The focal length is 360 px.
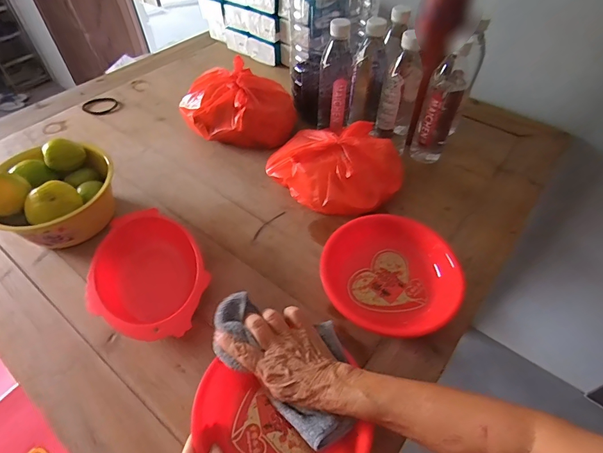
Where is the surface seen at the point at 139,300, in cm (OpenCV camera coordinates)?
(-22.1, 10.1, 49.5)

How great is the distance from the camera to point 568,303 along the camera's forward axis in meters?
1.186

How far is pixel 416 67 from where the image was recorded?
58.8cm

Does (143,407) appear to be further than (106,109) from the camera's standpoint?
No

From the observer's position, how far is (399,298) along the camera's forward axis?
51.1 cm

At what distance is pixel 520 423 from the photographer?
11.63 inches

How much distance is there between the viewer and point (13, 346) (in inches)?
18.54

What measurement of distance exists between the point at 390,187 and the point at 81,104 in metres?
0.705

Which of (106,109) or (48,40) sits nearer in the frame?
(106,109)

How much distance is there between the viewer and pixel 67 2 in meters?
1.667

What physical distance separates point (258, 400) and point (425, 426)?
0.191 m

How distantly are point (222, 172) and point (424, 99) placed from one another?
1.257ft

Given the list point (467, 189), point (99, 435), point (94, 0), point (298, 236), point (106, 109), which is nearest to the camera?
point (99, 435)

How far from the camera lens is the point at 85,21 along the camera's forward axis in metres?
1.719

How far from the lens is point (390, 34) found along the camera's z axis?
65.9cm

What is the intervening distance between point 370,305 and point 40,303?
0.462m

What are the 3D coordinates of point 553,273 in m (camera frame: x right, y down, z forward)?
(0.801, 0.150, 1.150)

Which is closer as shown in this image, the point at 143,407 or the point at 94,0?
the point at 143,407

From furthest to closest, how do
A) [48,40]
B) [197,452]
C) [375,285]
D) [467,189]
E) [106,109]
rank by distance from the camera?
[48,40], [106,109], [467,189], [375,285], [197,452]

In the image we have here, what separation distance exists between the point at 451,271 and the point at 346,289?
5.84 inches

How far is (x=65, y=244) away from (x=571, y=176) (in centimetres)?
104.0

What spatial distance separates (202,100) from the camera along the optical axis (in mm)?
699

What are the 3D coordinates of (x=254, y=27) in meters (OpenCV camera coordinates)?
(-0.117, -0.492, 0.895)
